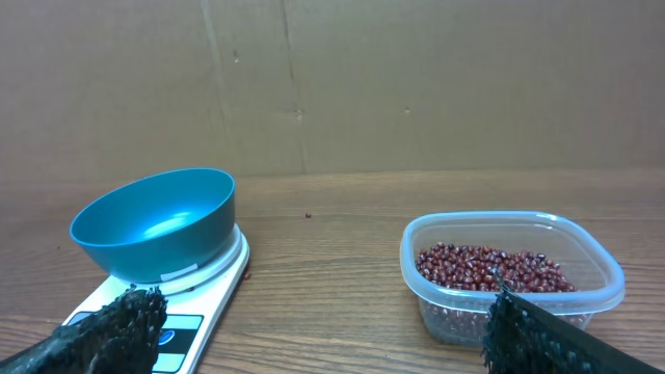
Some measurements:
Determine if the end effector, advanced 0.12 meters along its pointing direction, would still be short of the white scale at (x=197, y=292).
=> Yes.
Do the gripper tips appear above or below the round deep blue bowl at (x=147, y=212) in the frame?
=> Below.
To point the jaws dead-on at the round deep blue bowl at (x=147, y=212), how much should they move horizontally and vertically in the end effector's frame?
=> 0.235 meters left; 0.137 meters down.
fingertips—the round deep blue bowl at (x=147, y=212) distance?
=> About 0.406 meters.
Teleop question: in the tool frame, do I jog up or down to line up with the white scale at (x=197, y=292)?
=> Down.
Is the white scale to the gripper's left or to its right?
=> Left.
